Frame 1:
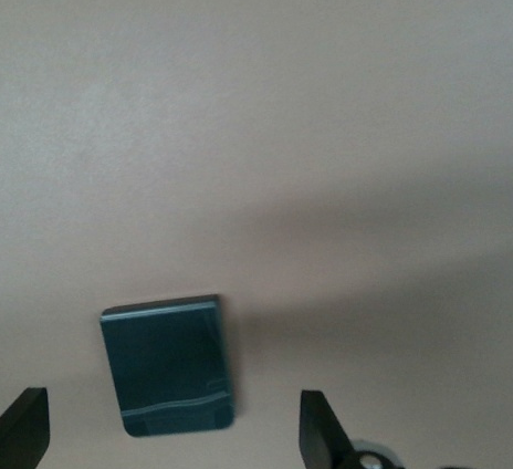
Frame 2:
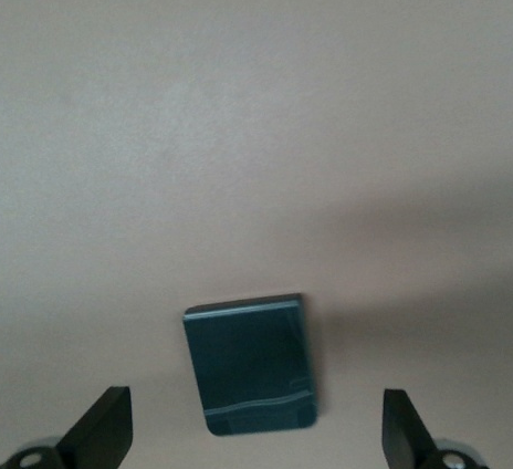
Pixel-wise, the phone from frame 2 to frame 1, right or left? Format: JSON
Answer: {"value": "left"}
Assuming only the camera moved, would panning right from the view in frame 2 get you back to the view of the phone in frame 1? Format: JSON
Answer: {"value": "yes"}
